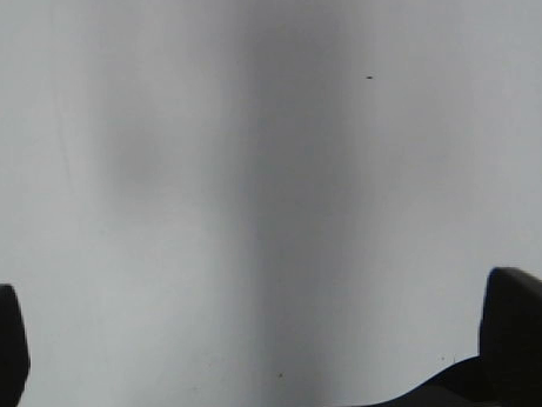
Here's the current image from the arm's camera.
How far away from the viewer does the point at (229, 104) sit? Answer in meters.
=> 0.240
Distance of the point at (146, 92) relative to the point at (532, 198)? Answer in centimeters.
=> 17.3
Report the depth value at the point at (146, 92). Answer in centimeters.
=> 23.6
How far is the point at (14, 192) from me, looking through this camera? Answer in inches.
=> 9.4
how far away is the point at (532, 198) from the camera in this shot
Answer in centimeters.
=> 26.0
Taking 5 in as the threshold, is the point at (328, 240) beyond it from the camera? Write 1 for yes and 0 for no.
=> 1
